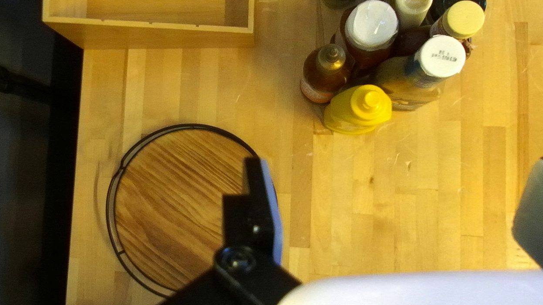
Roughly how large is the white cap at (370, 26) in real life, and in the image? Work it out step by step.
Physical size ≈ 5.8 cm
Edge pixels: (355, 45), (389, 4)
Size in pixels = √((389 − 355)² + (45 − 4)²) = 53 px
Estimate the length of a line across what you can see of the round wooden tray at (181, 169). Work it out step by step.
Physical size ≈ 24.1 cm
Edge pixels: (137, 281), (203, 125)
Size in pixels = √((203 − 137)² + (281 − 125)²) = 169 px
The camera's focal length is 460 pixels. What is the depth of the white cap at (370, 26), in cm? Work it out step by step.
Distance from the camera = focal length × physical size / size in pixels = 460 × 5.8 / 53 = 50.3 cm
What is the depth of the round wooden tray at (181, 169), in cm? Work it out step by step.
Distance from the camera = focal length × physical size / size in pixels = 460 × 24.1 / 169 = 65.6 cm
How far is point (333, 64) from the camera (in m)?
0.516
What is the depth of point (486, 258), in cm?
60.9
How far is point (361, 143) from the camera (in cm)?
64.6
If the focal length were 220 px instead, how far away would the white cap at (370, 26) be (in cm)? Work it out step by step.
Distance from the camera = focal length × physical size / size in pixels = 220 × 5.8 / 53 = 24.1 cm
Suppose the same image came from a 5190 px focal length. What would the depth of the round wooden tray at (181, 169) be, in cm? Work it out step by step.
Distance from the camera = focal length × physical size / size in pixels = 5190 × 24.1 / 169 = 740.1 cm
